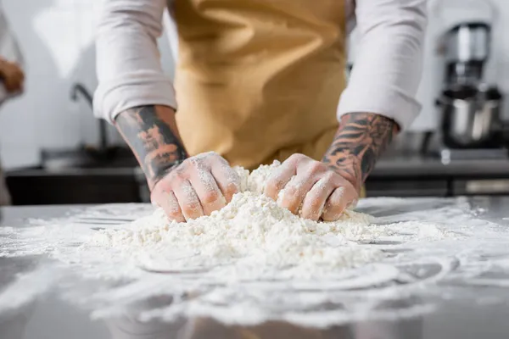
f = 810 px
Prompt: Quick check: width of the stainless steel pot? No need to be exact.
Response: about 0.2 m

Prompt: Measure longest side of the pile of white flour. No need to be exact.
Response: about 0.4 m

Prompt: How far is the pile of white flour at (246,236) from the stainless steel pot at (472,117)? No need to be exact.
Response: about 1.5 m

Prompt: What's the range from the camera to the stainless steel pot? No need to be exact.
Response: about 2.4 m

